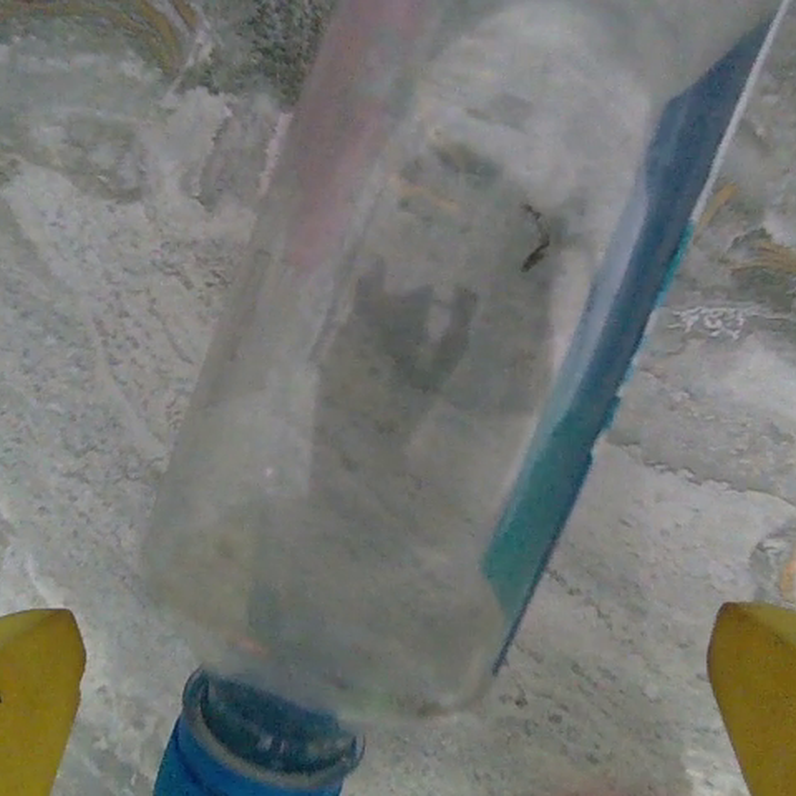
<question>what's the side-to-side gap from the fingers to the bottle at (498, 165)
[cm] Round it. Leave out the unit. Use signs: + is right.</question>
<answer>2</answer>
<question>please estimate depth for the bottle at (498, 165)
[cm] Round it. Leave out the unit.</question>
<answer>13</answer>
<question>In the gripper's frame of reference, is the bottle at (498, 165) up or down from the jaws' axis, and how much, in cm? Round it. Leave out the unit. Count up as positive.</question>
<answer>6</answer>
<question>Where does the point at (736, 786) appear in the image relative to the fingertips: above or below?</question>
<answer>below</answer>
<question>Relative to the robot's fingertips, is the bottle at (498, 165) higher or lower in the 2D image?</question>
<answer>higher</answer>
